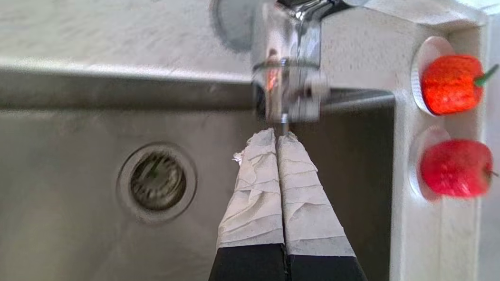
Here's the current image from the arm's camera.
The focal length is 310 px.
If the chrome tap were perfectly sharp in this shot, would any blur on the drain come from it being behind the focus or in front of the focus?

Behind the focus

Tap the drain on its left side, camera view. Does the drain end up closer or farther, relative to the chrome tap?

Closer

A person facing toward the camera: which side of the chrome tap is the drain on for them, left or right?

Right

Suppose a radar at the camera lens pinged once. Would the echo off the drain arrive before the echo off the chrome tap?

No

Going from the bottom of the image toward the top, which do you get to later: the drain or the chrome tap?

The chrome tap

